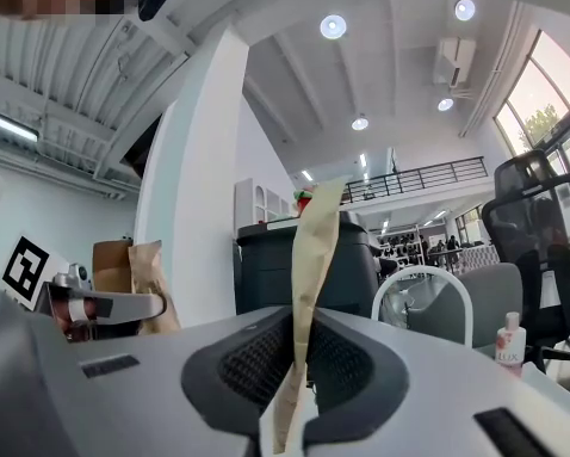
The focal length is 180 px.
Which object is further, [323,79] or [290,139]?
[290,139]

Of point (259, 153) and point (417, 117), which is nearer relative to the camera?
point (259, 153)

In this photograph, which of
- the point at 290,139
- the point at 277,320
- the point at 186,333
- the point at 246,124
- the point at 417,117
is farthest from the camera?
the point at 290,139

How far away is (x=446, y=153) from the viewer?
13.635 feet

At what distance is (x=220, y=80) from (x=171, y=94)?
109.6 centimetres

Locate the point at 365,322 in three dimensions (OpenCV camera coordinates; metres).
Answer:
(0.041, 0.050, 0.083)

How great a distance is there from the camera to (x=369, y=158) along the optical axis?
18.441ft

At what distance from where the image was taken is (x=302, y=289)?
0.098 m

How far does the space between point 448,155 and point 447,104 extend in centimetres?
162.9

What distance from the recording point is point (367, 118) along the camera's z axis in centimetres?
484.6

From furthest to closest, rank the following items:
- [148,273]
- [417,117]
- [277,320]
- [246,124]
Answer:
[417,117]
[246,124]
[148,273]
[277,320]

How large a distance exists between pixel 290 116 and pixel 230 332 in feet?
20.569

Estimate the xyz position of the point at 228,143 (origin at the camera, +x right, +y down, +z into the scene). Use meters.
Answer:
(-0.247, -0.357, 0.711)

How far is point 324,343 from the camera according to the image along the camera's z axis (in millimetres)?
85

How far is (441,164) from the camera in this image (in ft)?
13.887

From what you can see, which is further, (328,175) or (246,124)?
(328,175)

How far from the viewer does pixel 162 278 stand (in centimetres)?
19.8

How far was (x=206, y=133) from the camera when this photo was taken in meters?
0.606

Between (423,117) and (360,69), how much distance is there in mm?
2645

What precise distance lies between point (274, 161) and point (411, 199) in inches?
177.25

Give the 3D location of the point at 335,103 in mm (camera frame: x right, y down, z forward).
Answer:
(1454, -3744, 4521)

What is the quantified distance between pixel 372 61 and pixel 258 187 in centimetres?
440.8

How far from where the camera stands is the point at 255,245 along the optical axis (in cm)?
70.6
